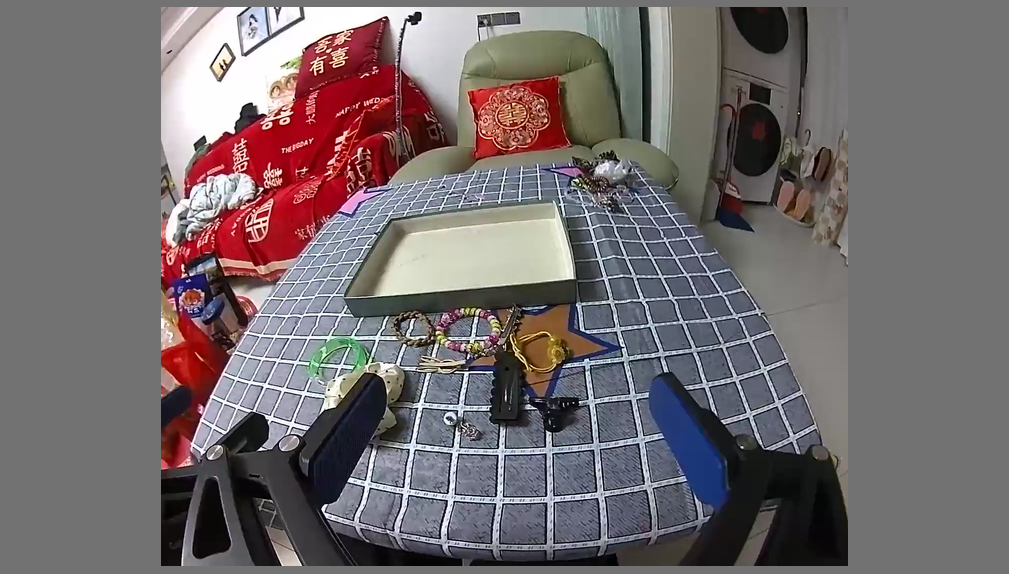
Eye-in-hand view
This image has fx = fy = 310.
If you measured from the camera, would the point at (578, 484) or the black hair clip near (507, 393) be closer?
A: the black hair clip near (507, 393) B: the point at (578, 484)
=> B
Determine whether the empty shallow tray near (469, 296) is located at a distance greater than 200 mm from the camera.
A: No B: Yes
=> B
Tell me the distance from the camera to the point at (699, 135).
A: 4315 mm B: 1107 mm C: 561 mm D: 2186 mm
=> B
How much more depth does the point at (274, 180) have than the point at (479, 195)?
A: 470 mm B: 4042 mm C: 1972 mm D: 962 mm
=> D
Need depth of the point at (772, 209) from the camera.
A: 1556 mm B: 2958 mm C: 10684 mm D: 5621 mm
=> A
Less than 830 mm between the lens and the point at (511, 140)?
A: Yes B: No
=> B
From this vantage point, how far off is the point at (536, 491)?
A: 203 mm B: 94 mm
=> A
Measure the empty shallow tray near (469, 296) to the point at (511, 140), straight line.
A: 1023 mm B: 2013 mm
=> A
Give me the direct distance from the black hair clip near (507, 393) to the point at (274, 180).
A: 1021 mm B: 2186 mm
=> B
